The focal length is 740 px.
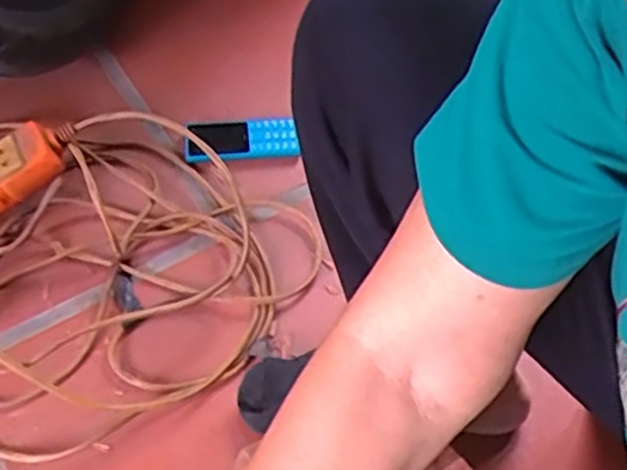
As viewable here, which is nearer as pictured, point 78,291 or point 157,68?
point 78,291

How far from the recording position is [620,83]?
0.24 m

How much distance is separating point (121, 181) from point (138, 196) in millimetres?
28

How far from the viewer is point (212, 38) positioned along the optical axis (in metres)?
0.93

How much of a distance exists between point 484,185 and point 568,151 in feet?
0.11

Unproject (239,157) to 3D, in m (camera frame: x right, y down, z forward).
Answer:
(-0.080, -0.085, 0.808)

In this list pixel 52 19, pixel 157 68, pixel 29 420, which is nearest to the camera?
pixel 29 420

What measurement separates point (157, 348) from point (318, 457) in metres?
0.37

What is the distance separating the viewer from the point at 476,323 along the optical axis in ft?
1.02

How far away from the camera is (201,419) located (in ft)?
2.14

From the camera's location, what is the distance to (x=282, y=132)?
32.76 inches

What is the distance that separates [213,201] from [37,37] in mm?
239

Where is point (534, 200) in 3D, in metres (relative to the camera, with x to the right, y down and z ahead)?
(0.081, -0.013, 0.274)

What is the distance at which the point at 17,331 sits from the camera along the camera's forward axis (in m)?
0.68

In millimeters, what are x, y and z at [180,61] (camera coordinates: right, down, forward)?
(-165, -215, 915)

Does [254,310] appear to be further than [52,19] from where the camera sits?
No

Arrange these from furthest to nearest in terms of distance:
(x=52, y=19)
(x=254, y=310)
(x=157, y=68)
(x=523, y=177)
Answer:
(x=157, y=68)
(x=52, y=19)
(x=254, y=310)
(x=523, y=177)

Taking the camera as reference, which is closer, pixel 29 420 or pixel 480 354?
pixel 480 354

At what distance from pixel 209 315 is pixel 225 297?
0.074 feet

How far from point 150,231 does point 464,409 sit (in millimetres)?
467

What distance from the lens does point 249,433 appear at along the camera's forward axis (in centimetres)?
65.2

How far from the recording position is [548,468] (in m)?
0.65

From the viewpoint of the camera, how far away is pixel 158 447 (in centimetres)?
63.8
